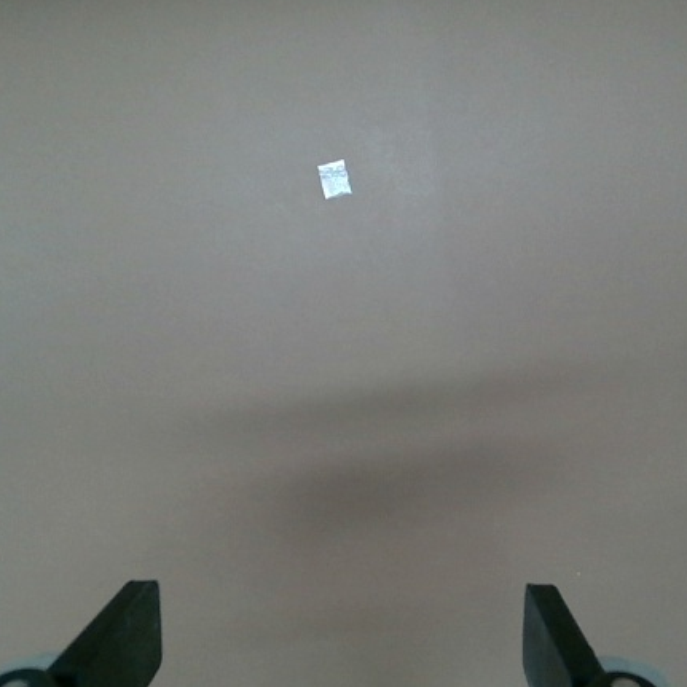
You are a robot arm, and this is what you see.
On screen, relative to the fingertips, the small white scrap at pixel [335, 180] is higher.
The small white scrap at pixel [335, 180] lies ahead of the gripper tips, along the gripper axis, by 16 inches.
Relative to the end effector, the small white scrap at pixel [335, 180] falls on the left.
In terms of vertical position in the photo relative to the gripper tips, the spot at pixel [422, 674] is further down.
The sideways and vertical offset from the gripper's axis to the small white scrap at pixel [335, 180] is 1 inch to the left and 7 inches up.
